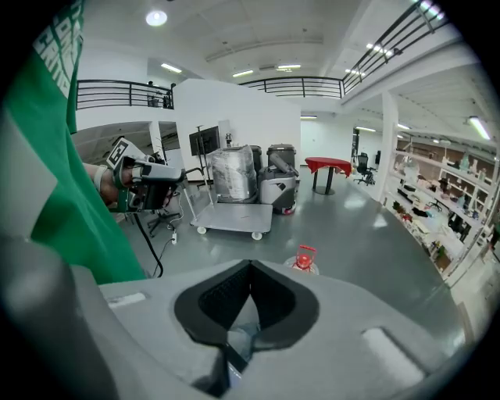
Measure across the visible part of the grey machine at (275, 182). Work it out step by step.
True size ≈ 54.1 cm
Edge pixels: (259, 181), (295, 185)
Size in pixels = √((295 − 259)² + (185 − 181)²) = 36 px
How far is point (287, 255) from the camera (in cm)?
118.1
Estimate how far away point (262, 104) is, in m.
2.492
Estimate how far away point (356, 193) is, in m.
2.346
